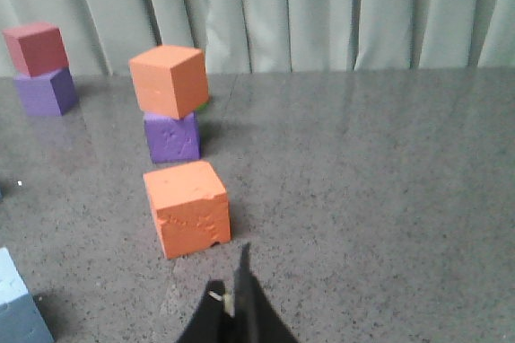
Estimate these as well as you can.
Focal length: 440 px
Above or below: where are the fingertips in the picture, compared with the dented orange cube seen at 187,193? Below.
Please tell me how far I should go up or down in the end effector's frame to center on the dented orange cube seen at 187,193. Down 6.4 centimetres.
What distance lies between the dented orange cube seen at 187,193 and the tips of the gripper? Approximately 26.8 centimetres.
